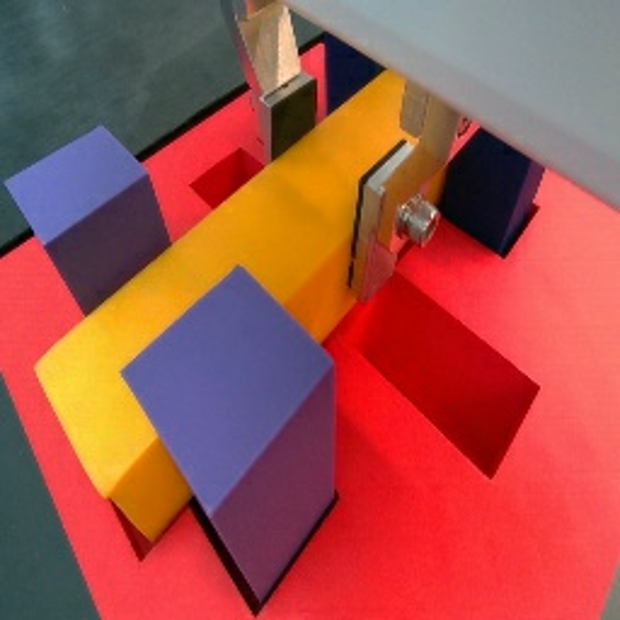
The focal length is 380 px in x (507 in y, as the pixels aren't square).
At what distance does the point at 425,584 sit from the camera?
0.101 m

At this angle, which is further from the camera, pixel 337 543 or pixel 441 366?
pixel 441 366

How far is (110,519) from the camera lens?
114 mm

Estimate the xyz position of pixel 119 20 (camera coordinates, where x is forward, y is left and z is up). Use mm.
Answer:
(289, 141, 169)

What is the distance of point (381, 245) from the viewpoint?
117 mm

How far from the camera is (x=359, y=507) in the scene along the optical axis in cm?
11.2

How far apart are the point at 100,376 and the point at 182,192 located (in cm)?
11.1

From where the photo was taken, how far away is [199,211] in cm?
18.2

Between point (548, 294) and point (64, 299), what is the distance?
0.197 m

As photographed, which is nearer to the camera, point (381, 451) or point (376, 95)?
point (381, 451)

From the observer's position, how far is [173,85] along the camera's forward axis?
308mm

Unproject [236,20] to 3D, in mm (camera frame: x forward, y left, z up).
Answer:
(113, 20, 66)

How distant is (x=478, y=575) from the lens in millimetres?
101

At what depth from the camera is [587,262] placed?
0.153 m

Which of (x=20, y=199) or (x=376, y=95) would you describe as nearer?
(x=20, y=199)

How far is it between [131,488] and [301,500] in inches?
1.57

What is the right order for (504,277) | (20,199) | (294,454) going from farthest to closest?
(504,277) → (20,199) → (294,454)

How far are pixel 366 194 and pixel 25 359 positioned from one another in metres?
0.136

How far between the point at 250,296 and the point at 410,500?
69 millimetres

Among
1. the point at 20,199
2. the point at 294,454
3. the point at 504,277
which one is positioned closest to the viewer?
the point at 294,454

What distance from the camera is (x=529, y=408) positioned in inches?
4.98

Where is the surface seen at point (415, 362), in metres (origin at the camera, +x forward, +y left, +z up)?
(0.170, -0.051, -0.017)

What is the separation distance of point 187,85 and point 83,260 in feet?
0.818
